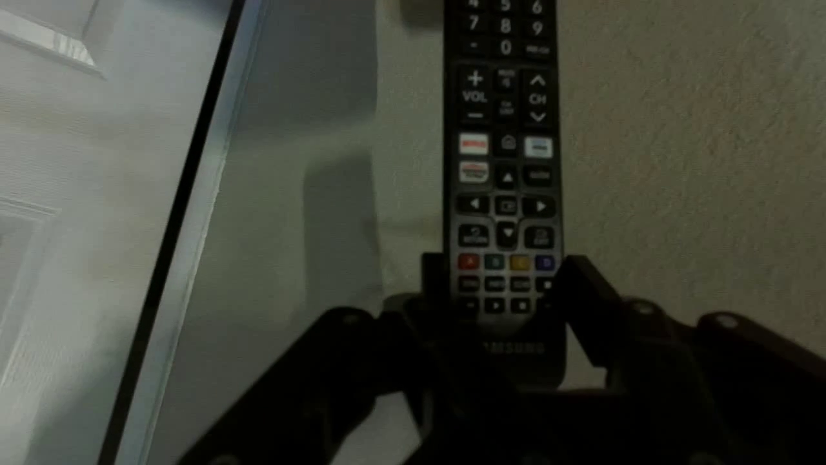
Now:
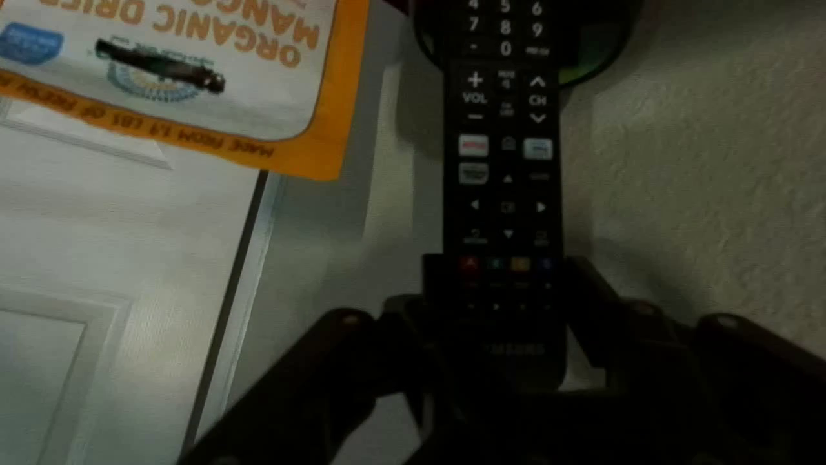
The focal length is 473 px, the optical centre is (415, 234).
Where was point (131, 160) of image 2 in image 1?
[55, 62]
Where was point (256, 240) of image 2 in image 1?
[209, 159]
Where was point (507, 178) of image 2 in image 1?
moved
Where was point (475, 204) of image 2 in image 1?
moved
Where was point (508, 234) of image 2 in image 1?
moved
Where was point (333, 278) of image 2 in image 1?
[337, 157]
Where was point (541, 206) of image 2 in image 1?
moved
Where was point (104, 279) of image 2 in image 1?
[21, 189]
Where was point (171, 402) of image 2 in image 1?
[107, 328]
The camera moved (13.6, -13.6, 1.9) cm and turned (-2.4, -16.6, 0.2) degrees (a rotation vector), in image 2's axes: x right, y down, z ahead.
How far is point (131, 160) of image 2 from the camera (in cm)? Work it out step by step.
Same point in image 1: (55, 62)
Lens distortion: small
With the camera's turn undone = (55, 62) rotated by (2.4, 16.6, -0.2) degrees = (233, 68)
Shift in x = 233 − 131 = 102 px
Pixels from centre = 233 − 415 = -182 px
Depth = (focal length × move right − pixels from centre × move ahead) ÷ shift = (473 × 13.6 − (-182) × 1.9) ÷ 102 = (6432.8 − (-345.8)) ÷ 102 = 6778.6 ÷ 102 = 66.5 cm
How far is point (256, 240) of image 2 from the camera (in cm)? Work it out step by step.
Same point in image 1: (209, 159)
Lens distortion: small
With the camera's turn undone = (209, 159) rotated by (2.4, 16.6, -0.2) degrees = (356, 145)
Shift in x = 356 − 256 = 100 px
Pixels from centre = 356 − 415 = -59 px
Depth = (focal length × move right − pixels from centre × move ahead) ÷ shift = (473 × 13.6 − (-59) × 1.9) ÷ 100 = (6432.8 − (-112.1)) ÷ 100 = 6544.9 ÷ 100 = 65.4 cm
